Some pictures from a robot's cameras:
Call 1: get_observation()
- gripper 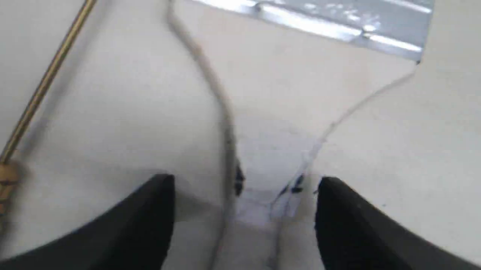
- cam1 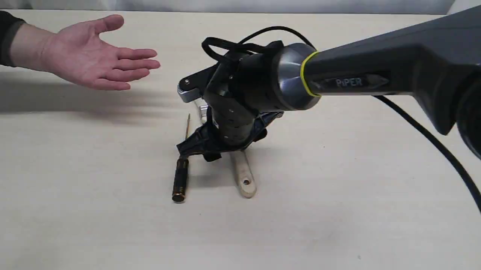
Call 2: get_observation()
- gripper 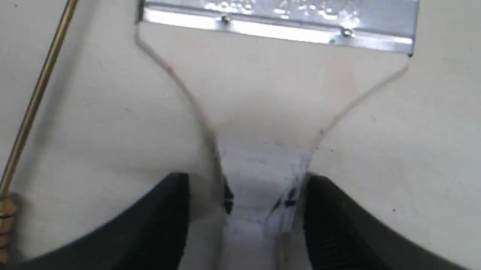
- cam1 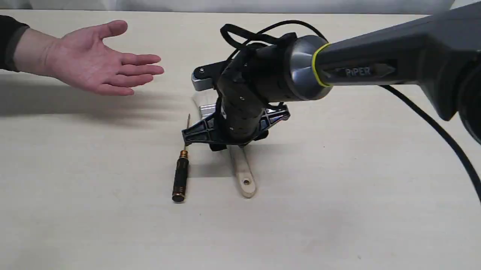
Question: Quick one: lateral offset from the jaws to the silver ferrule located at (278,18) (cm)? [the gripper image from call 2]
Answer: right 1.1cm

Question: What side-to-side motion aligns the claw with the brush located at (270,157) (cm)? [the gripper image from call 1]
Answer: right 0.9cm

